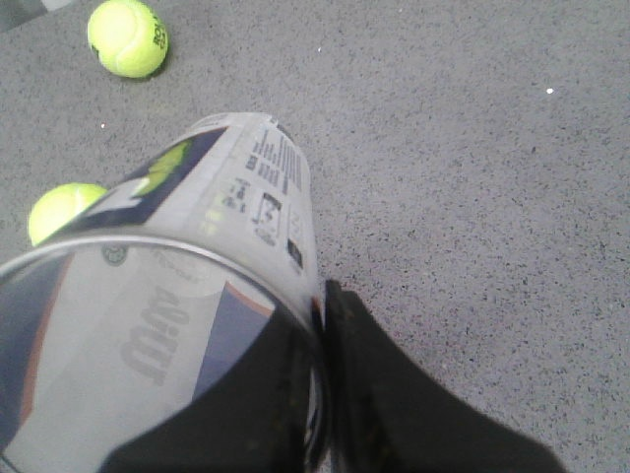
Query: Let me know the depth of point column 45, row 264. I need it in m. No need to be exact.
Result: 0.13 meters
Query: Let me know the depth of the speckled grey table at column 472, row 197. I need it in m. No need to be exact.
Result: 0.39 meters
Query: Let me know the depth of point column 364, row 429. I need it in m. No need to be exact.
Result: 0.07 meters
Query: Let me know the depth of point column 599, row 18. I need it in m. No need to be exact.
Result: 0.45 meters
